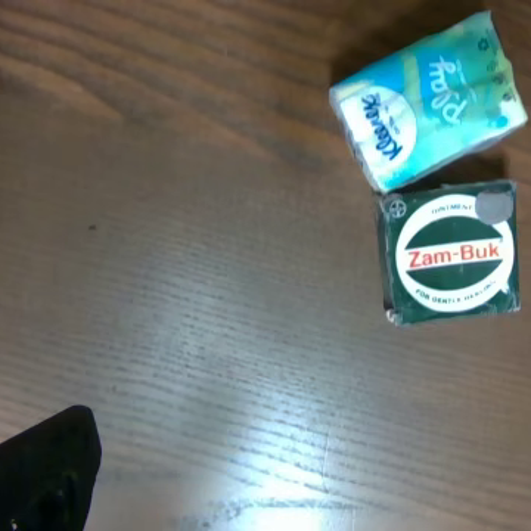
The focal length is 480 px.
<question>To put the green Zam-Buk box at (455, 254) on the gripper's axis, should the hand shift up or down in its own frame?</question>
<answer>down</answer>
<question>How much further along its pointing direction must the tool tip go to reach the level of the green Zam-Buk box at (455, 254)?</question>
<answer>13.3 cm</answer>
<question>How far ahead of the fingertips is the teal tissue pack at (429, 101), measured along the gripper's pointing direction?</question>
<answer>14.2 cm</answer>
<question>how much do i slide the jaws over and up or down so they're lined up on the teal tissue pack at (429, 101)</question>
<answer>4.5 cm to the right, then 4.6 cm up</answer>
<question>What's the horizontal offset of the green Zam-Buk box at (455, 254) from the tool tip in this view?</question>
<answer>6.1 cm to the right</answer>
